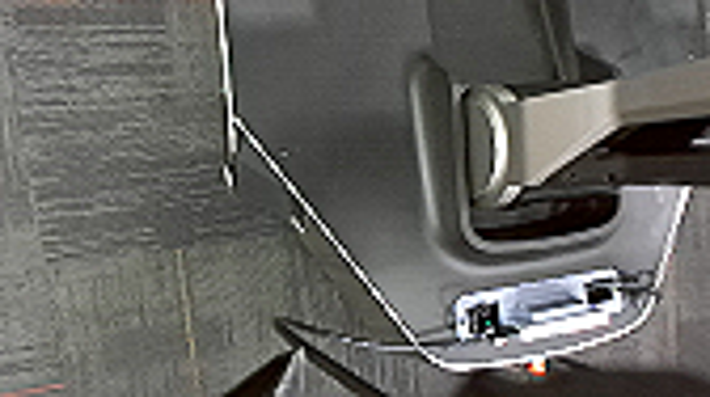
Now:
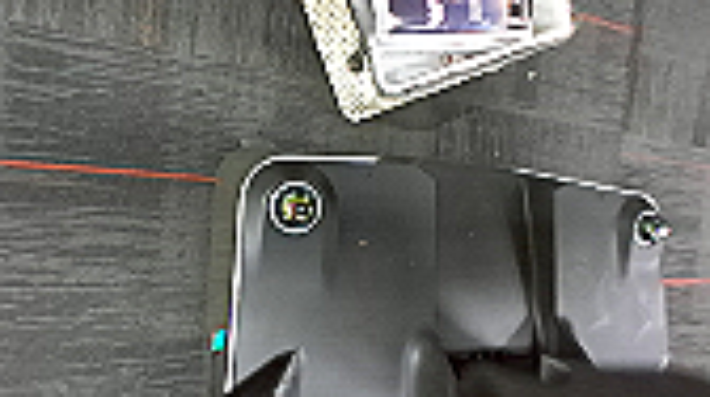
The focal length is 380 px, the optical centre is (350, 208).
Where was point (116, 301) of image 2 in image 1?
[142, 127]
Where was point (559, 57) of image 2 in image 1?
out of view
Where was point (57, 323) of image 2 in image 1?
[93, 149]
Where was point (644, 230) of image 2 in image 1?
out of view
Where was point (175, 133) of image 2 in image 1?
out of view
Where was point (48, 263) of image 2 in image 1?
[74, 92]
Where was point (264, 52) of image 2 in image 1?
out of view
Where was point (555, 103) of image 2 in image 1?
out of view
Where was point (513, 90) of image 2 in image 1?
out of view
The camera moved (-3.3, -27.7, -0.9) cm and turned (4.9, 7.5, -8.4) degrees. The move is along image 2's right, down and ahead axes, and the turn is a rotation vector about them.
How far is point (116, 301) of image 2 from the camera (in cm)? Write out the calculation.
Same point in image 1: (142, 127)
Lens distortion: small
Without the rotation = (142, 127) rotated by (-4.9, -7.5, 8.4) degrees = (90, 120)
Disparity in y = 120 - 301 = -181 px
Pixels from centre = 120 - 208 = -88 px
Depth = (focal length * move down - pixels from centre * move ahead) / disparity = (380 * (-27.7) - (-88) * (-0.9)) / (-181) = (-10526 - 79.2) / (-181) = -10605.2 / (-181) = 58.6 cm
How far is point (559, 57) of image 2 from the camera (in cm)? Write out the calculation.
Same point in image 1: out of view, so can't triangulate
Estimated depth: about 86.5 cm
